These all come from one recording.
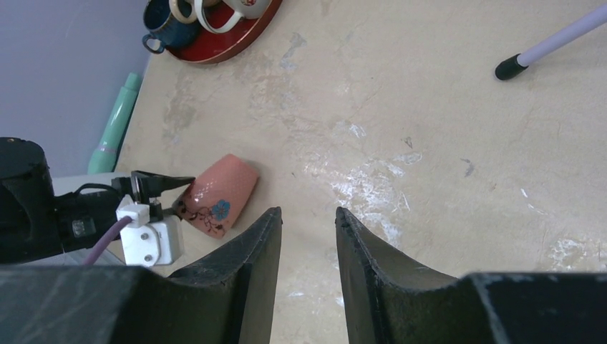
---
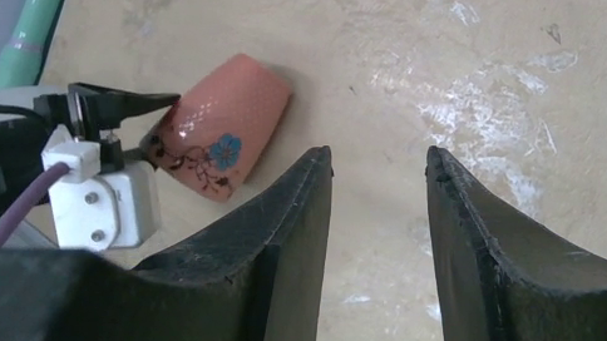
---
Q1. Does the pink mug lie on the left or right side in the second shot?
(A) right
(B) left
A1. B

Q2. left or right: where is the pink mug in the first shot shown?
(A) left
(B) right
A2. A

